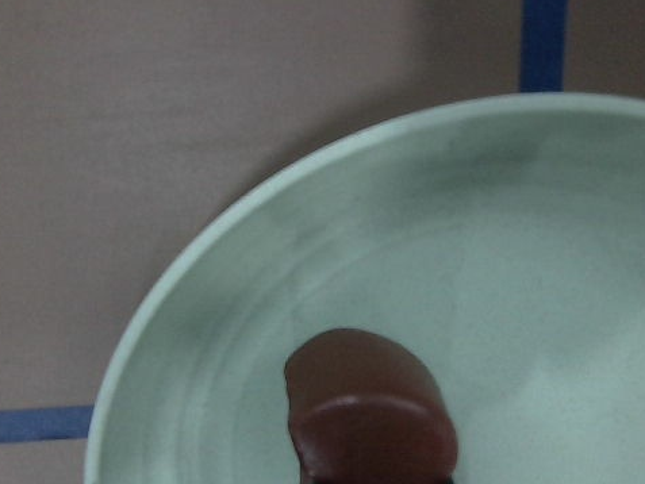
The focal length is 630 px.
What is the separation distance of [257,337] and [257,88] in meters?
0.060

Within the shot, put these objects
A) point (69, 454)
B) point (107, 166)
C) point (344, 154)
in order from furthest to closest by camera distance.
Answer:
point (69, 454), point (107, 166), point (344, 154)

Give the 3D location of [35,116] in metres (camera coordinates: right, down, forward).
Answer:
(-0.065, -0.029, 0.145)

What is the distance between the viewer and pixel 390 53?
141mm

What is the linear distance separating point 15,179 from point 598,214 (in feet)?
0.452

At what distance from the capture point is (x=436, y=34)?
14.0 cm

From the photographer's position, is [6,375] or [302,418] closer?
[302,418]

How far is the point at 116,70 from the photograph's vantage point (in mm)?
142

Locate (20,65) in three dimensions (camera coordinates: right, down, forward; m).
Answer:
(-0.067, -0.039, 0.142)

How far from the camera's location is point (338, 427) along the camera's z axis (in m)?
0.133

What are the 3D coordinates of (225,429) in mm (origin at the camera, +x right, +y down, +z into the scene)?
(-26, 50, 164)

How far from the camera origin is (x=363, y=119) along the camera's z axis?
0.477 feet

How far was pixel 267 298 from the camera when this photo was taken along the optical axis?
0.498ft

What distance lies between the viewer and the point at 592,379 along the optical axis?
16.2 cm

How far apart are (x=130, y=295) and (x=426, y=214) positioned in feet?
0.250

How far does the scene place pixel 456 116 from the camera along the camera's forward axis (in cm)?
12.3

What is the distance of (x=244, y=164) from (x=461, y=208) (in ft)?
0.172

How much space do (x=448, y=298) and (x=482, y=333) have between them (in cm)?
1.3

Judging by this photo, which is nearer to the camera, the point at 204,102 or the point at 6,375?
the point at 204,102

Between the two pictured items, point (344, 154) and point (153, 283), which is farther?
point (153, 283)

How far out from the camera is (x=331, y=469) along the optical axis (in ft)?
0.436

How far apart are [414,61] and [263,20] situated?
0.114 ft

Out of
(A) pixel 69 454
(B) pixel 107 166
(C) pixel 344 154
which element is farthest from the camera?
(A) pixel 69 454
